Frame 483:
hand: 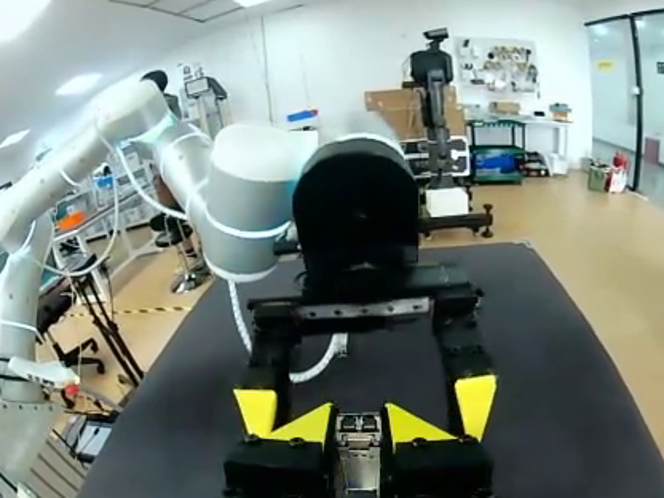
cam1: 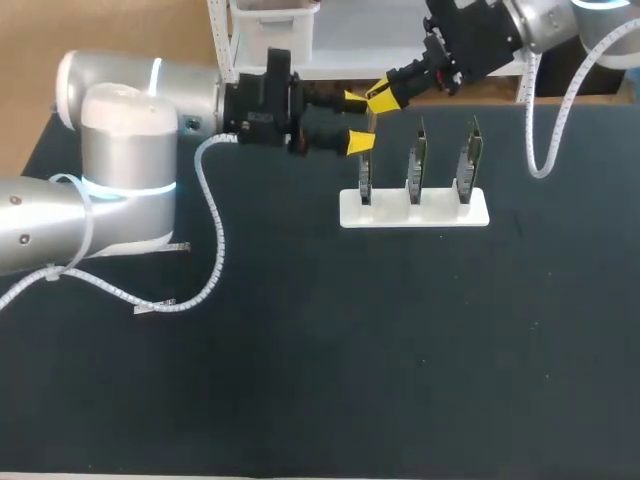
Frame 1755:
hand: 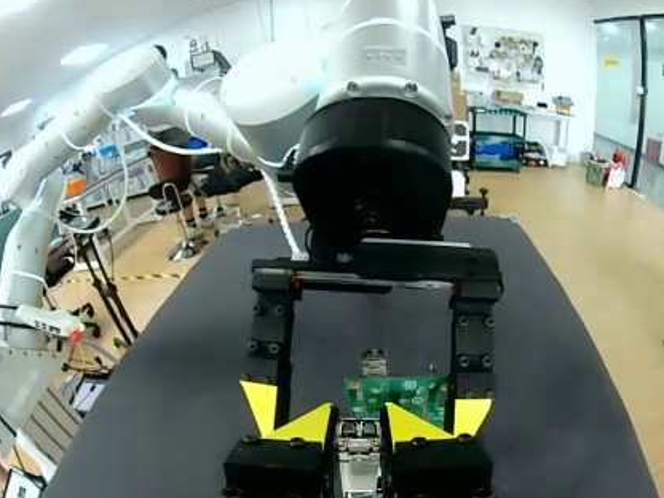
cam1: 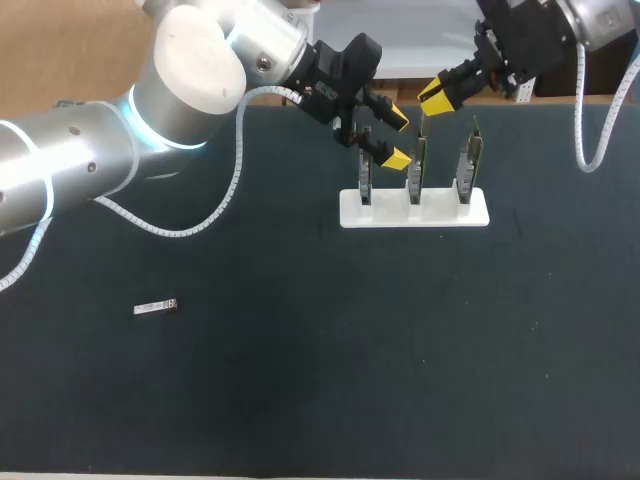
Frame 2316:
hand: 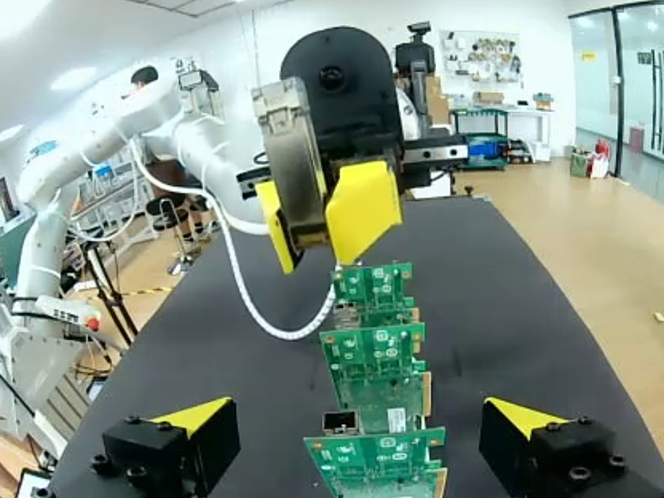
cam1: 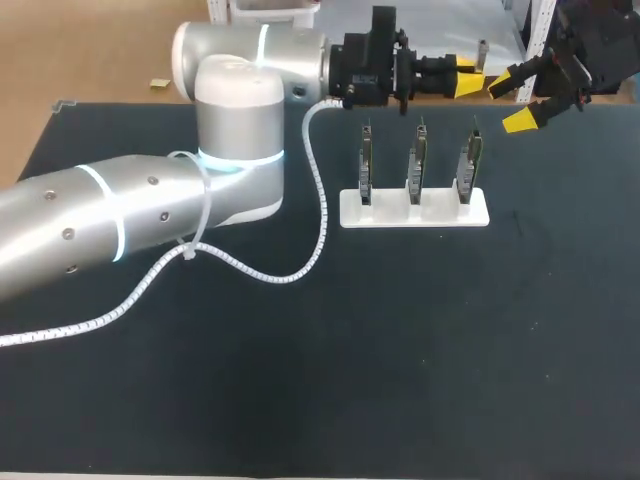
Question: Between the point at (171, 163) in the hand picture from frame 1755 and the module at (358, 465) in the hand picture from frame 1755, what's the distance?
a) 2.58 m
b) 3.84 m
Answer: a

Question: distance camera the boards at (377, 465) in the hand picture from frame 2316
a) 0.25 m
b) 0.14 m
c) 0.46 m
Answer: b

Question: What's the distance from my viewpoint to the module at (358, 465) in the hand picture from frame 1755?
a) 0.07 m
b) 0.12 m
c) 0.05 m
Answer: b

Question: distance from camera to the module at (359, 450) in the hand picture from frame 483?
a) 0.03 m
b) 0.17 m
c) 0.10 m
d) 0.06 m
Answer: c

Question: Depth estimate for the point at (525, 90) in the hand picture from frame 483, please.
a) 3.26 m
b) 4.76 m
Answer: a

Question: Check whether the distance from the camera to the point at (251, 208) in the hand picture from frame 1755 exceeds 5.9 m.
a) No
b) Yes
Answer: a

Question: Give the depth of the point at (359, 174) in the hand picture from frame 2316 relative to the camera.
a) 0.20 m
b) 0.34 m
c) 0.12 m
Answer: c

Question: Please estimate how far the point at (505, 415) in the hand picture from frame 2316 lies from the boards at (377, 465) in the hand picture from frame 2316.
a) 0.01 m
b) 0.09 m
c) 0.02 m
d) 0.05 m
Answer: b

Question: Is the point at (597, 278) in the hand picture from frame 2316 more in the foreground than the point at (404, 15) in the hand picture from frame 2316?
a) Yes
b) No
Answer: a

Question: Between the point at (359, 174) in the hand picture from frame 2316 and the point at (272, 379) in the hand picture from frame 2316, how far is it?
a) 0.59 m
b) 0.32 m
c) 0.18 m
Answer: b

